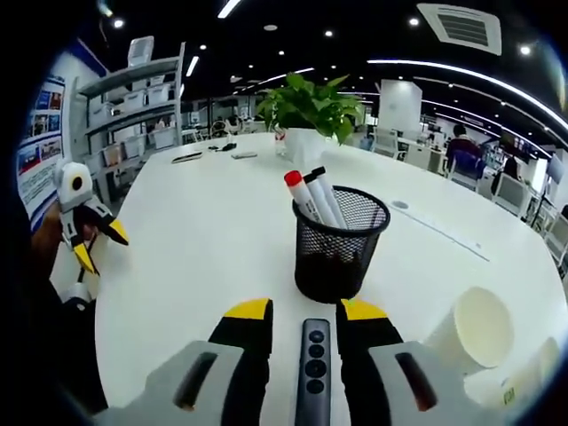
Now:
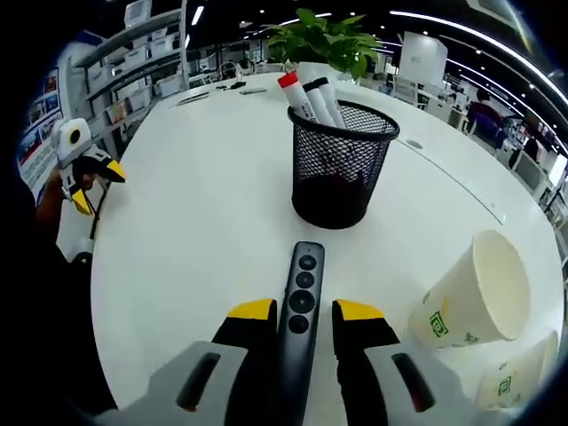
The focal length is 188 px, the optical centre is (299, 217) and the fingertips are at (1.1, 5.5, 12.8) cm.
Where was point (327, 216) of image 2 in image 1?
[327, 292]
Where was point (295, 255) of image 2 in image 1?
[305, 330]
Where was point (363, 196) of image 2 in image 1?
[359, 275]
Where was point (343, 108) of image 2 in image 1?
[339, 193]
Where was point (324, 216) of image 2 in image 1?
[324, 293]
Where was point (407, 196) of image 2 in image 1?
[399, 261]
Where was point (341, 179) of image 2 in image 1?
[339, 261]
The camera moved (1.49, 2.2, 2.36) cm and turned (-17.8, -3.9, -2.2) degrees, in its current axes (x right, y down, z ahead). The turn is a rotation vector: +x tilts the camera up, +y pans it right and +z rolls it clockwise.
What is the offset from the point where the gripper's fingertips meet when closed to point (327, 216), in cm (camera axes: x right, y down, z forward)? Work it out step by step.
In image 1: (327, 292)
Lens distortion: too large to triangulate
Depth ~ 16.4 cm
Right of the camera = (x - centre x) * depth / focal length = (327 - 299) * 16.4 / 188 = 2.4 cm
Down from the camera = (y - centre y) * depth / focal length = (216 - 217) * 16.4 / 188 = -0.1 cm
Offset = (right, down, depth) - fingertips = (2.4, -0.1, 16.4) - (1.1, 5.5, 12.8) = (1.3, -5.6, 3.6) cm
Between the fingers? no
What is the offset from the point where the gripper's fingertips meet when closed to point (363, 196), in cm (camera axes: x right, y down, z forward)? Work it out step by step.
In image 1: (359, 275)
Lens distortion: too large to triangulate
Depth ~ 15.0 cm
Right of the camera ~ 5.3 cm
Down from the camera ~ -1.7 cm
Offset = (right, down, depth) - fingertips = (5.3, -1.7, 15.0) - (1.1, 5.5, 12.8) = (4.2, -7.2, 2.2) cm
Between the fingers? no
